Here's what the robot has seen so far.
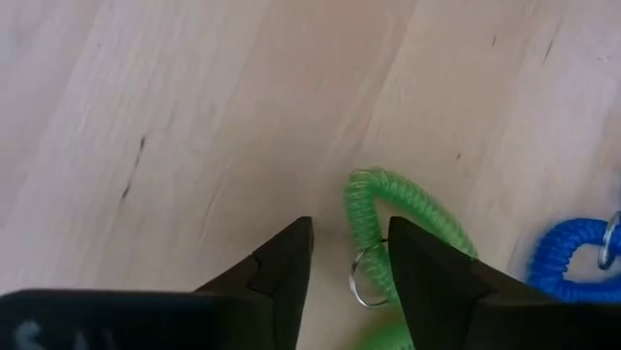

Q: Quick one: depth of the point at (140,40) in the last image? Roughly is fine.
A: The depth is 9 centimeters.
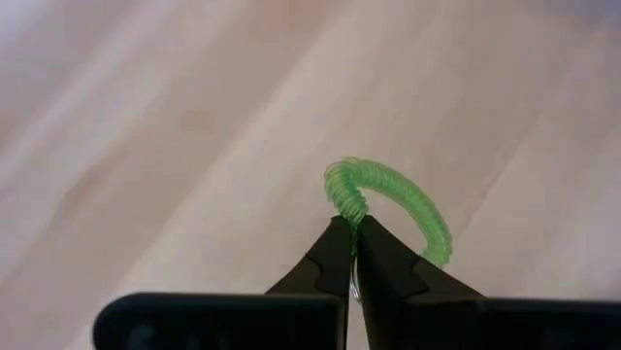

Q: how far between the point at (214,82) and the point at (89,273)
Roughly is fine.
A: The distance is about 12 centimeters.
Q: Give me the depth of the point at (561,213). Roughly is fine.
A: 19 centimeters from the camera.
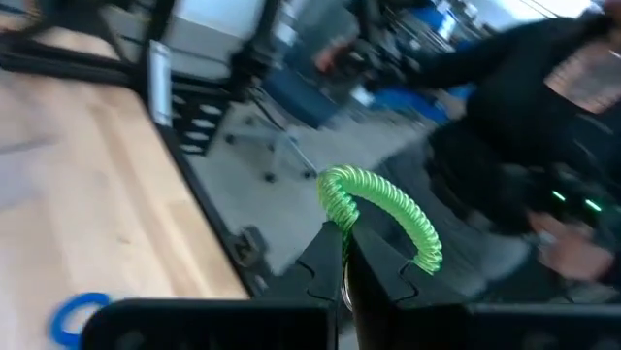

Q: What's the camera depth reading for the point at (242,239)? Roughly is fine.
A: Roughly 47 centimeters from the viewpoint.
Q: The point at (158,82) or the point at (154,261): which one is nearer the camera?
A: The point at (154,261) is closer to the camera.
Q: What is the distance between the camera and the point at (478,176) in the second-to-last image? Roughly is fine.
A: Approximately 19 centimeters.
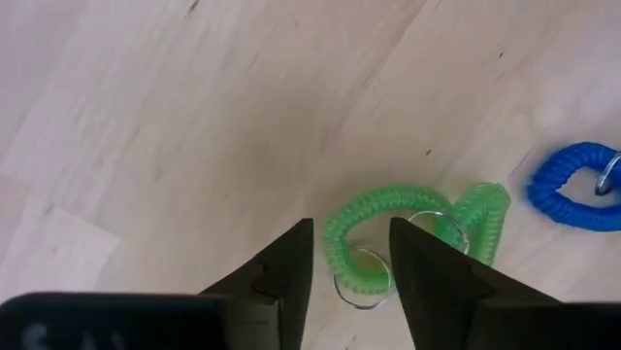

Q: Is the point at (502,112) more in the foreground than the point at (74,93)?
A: no
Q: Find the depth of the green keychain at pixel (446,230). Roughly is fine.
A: Around 12 centimeters.
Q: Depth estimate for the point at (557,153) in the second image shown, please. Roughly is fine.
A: Its depth is about 19 centimeters.
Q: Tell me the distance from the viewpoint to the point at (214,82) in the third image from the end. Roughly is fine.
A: Maybe 18 centimeters.
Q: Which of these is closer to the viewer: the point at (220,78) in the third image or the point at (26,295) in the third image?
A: The point at (26,295) in the third image.
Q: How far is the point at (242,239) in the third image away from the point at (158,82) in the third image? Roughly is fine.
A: About 38 centimeters, straight-line.
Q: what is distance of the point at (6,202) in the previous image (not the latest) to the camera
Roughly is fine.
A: The camera is 37 centimeters from the point at (6,202) in the previous image (not the latest).
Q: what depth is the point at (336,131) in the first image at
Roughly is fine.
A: 10 centimeters.
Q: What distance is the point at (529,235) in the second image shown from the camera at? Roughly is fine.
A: I'd say 18 centimeters.
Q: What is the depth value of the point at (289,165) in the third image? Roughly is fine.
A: About 239 centimeters from the camera.
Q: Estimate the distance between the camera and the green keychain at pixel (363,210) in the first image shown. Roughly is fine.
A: It's 10 centimeters away.
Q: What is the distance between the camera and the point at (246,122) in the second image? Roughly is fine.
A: It's 18 centimeters away.
